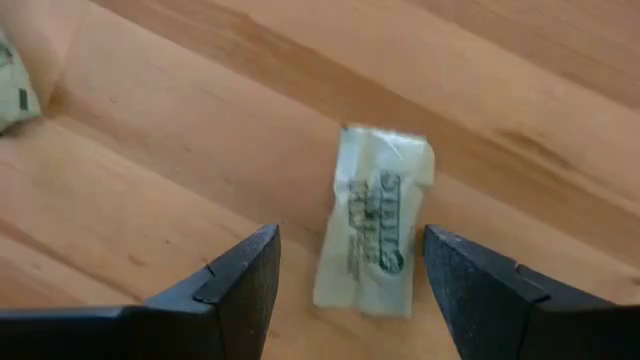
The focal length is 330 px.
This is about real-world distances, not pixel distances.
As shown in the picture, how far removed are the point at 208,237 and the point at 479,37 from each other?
0.371 feet

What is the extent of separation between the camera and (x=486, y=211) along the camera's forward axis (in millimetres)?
109

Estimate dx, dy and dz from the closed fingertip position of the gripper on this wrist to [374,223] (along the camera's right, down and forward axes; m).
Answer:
(0.006, -0.004, 0.001)

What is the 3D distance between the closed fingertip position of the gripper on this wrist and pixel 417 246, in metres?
0.02

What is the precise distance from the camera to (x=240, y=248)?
0.09m

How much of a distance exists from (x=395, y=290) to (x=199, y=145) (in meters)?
0.08

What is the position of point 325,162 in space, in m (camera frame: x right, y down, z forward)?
(0.000, -0.006, 0.110)

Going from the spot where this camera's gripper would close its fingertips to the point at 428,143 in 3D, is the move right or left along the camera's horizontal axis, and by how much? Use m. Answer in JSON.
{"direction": "right", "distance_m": 0.023}

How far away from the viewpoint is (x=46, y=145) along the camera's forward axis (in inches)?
4.51

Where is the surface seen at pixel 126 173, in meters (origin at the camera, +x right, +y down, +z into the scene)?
(-0.071, -0.003, 0.114)

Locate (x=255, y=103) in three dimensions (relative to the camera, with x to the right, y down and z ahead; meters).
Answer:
(-0.024, -0.026, 0.110)

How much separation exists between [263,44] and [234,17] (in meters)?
0.01

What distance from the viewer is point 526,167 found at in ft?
0.35

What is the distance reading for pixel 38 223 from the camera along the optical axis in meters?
0.12

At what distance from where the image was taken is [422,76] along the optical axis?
0.348ft

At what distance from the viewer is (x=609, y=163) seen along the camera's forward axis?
0.10m

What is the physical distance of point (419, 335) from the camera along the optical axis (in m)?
0.11

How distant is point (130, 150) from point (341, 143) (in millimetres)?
74

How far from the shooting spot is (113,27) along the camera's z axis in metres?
0.11

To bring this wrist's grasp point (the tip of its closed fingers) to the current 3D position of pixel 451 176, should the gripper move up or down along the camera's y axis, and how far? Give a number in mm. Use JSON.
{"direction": "up", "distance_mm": 20}

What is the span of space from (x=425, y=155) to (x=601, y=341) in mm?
69

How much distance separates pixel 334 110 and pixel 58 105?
9.7 cm
